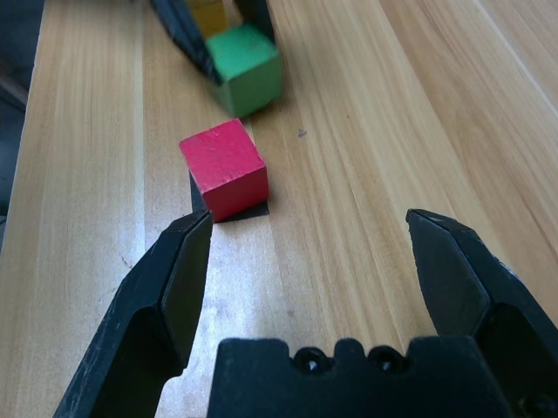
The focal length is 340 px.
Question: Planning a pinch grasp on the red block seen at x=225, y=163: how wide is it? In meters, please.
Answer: 0.038 meters.

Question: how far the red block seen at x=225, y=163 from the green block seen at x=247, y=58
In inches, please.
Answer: 3.2 inches.

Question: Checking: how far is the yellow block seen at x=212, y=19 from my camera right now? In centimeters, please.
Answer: 27.7 centimeters.

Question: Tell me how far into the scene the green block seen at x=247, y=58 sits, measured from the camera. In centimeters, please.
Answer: 22.6 centimeters.

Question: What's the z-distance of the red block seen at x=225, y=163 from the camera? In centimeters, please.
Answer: 19.1 centimeters.

